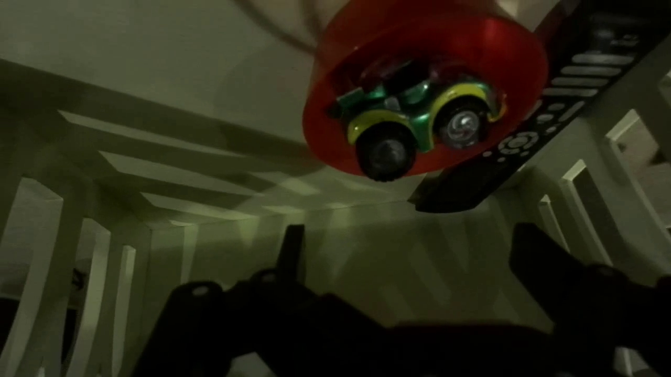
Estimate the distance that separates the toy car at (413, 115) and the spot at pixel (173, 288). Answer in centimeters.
~27.3 cm
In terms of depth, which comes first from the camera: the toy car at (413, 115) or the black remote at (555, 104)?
the toy car
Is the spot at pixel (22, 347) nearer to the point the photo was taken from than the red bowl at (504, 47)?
no
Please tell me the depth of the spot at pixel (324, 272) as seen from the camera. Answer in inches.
~13.7 in
